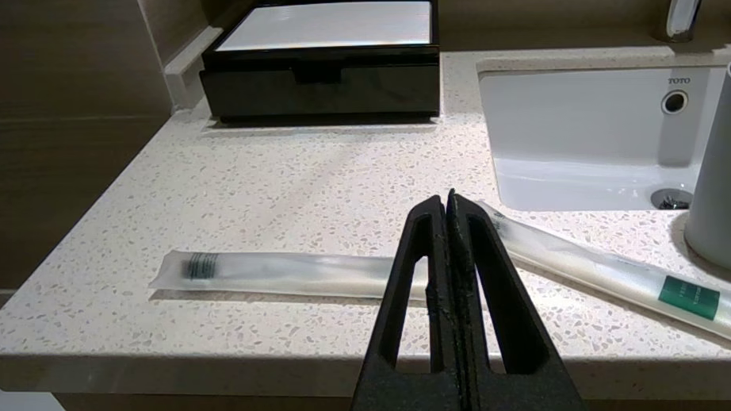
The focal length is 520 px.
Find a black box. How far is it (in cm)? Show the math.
Pixel: (373, 83)
Endpoints: (203, 60), (437, 49)
Span in the image = sqrt((437 - 203)^2 + (60 - 49)^2) = 234 px
True span ≈ 20.9 cm
Distance = focal length * true span / span in the image = 520 * 20.9 / 234 = 46.4 cm
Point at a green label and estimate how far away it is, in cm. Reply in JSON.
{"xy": [683, 293], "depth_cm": 27.8}
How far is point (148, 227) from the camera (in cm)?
37.5
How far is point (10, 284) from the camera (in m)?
0.715
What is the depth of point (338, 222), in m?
0.365
